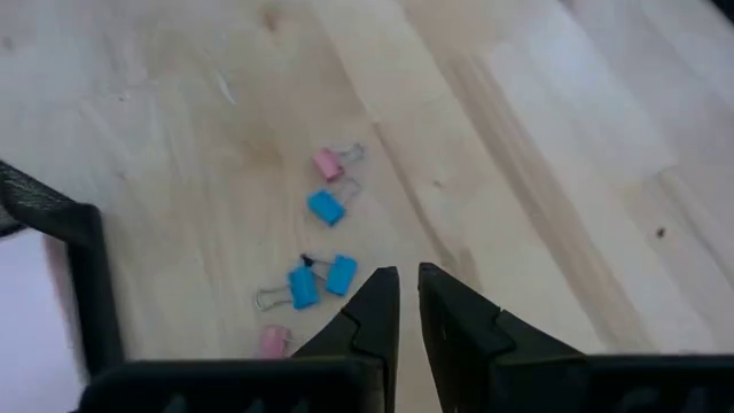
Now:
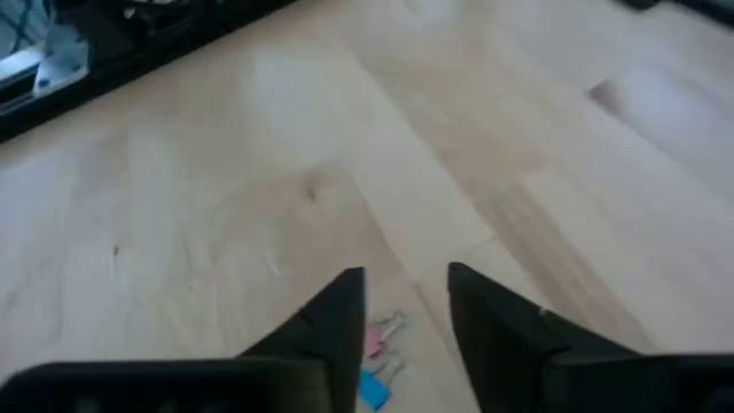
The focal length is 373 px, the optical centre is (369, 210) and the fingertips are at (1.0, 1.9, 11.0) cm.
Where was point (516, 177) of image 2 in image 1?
[477, 47]
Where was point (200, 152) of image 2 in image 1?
out of view
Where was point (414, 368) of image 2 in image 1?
[370, 197]
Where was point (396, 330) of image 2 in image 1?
[354, 161]
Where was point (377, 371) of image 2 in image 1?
[335, 193]
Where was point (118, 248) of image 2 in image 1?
[14, 41]
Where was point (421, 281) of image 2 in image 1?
[380, 123]
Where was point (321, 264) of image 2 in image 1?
[280, 98]
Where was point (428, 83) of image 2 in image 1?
out of view
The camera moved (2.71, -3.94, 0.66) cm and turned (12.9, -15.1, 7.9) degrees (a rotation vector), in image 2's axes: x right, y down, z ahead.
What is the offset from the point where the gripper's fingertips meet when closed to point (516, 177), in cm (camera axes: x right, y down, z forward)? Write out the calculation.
Same point in image 1: (477, 47)
Lens distortion: small
With the camera's turn undone = (477, 47) rotated by (-12.9, 15.1, -7.9) degrees = (562, 108)
Shift in y = 108 − 177 = -69 px
Pixels from centre = 108 − 210 = -102 px
Depth = (focal length × move down − pixels from centre × move ahead) ÷ shift = (373 × (-3.94) − (-102) × 0.66) ÷ (-69) = (-1469.62 − (-67.32)) ÷ (-69) = -1402.3 ÷ (-69) = 20.3 cm
Right of the camera = (x − centre x) × depth ÷ focal length = (516 − 369) × 20.3 ÷ 373 = 8.0 cm
Down from the camera = (y − centre y) × depth ÷ focal length = (177 − 210) × 20.3 ÷ 373 = -1.8 cm
Offset = (right, down, depth) − fingertips = (8.0, -1.8, 20.3) − (1.0, 1.9, 11.0) = (7.0, -3.7, 9.3) cm
Would closing now pinch that exact spot? no
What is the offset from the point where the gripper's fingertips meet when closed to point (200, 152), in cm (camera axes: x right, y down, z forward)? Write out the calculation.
Same point in image 1: out of view, so can't triangulate
Estimated depth ≈ 26.5 cm
Right of the camera ≈ -12.2 cm
Down from the camera ≈ -4.2 cm
Offset = (right, down, depth) − fingertips = (-12.2, -4.2, 26.5) − (1.0, 1.9, 11.0) = (-13.2, -6.1, 15.5) cm
Would closing now pinch that exact spot? no
